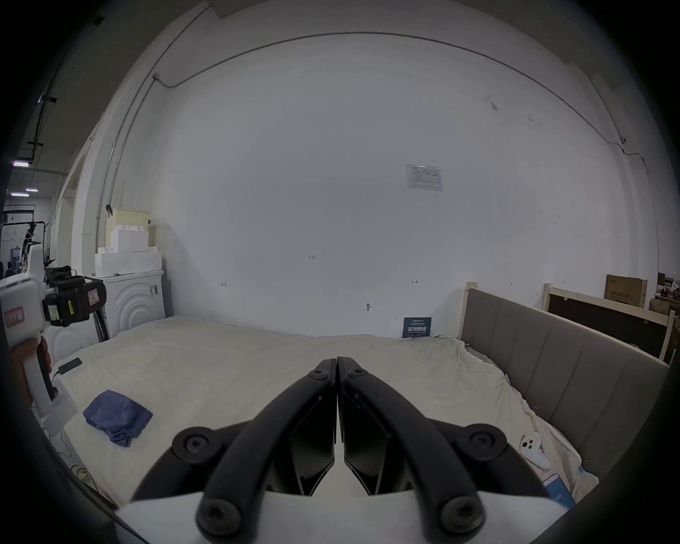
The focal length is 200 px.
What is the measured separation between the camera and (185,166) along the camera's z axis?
1208 millimetres

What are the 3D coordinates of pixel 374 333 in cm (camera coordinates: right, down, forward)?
(19.3, 34.7, 110.6)

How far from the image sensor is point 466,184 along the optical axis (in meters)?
0.985

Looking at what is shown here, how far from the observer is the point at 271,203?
1131 millimetres

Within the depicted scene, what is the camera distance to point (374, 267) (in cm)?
108.4

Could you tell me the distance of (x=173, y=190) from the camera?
1236mm

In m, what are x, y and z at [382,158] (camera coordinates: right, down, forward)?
(0.246, -0.661, 1.036)

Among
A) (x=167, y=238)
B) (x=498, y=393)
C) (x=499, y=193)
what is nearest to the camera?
(x=498, y=393)

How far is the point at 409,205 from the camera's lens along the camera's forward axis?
1039 millimetres

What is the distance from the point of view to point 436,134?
978 millimetres

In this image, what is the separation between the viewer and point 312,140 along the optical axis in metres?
1.074

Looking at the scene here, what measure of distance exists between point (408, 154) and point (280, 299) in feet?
3.785

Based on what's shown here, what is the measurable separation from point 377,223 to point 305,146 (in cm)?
66.6

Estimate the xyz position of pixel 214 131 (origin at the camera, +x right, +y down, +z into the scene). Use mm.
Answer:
(-1018, -1145, 1154)

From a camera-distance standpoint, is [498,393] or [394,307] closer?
[498,393]

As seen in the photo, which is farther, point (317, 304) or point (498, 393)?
point (317, 304)

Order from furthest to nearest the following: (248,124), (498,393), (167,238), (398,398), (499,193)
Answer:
1. (167,238)
2. (248,124)
3. (499,193)
4. (498,393)
5. (398,398)

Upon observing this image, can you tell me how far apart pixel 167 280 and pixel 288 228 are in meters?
1.210

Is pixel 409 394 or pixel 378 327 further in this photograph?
pixel 378 327

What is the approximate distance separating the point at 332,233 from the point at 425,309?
68.1cm

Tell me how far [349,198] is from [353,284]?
1.572ft

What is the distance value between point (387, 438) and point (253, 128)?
5.426 ft

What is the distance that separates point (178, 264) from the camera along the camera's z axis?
49.83 inches
